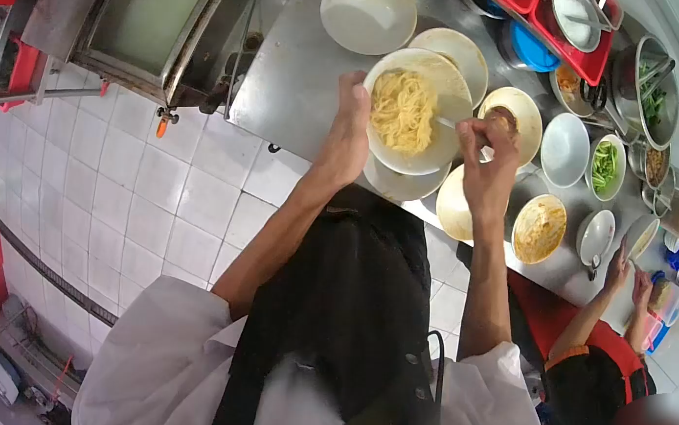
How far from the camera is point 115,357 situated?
0.603ft

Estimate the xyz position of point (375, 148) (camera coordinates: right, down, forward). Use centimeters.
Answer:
(4.2, -7.5, 34.6)

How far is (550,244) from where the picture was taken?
0.566 meters

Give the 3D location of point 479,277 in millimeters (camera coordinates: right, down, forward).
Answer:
(177, 82, 344)

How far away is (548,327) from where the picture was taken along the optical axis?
0.679 metres

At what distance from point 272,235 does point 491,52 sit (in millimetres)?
536

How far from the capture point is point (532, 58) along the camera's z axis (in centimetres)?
41.5

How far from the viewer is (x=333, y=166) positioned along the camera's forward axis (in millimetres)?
320

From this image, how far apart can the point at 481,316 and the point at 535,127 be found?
388mm

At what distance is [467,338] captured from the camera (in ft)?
1.215

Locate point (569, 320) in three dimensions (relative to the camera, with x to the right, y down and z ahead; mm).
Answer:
(668, 315, 643)

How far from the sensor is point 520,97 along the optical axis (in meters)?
0.470

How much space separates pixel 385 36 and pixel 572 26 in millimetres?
326

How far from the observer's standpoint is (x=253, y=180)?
4.575ft

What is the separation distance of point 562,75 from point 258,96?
61.8 centimetres

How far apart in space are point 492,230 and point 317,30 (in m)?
0.430

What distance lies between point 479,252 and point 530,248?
35.2 centimetres

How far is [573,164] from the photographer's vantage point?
0.527 m
